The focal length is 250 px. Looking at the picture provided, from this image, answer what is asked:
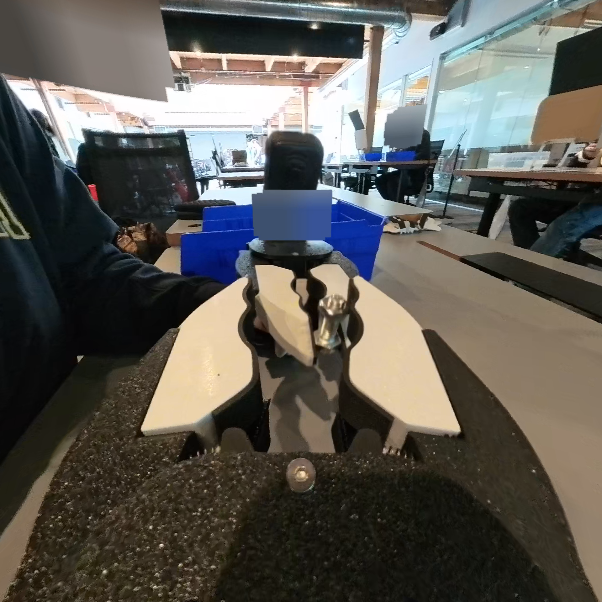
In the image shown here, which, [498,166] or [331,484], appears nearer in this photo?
[331,484]

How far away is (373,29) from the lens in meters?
4.005

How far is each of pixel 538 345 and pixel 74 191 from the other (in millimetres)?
514

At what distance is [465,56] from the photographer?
13.566 feet

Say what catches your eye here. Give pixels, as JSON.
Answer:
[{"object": "black mesh chair", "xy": [136, 169]}]

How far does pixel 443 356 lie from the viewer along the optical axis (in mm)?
79

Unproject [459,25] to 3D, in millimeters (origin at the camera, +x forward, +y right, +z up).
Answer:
(3983, 2499, 4344)

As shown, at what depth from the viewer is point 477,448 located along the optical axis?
0.056 metres

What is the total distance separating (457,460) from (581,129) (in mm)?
2123

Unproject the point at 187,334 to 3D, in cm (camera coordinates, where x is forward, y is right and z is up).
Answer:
(8.8, -4.0, -1.2)

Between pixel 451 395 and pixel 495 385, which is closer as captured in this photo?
pixel 451 395

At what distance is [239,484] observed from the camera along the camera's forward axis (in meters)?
0.047

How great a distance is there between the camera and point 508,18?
3.364 meters

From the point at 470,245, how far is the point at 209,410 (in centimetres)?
66.6

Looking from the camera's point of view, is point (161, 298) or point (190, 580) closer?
point (190, 580)

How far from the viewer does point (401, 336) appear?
87 mm

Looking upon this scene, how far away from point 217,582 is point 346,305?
97 millimetres

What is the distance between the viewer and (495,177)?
5.782 feet
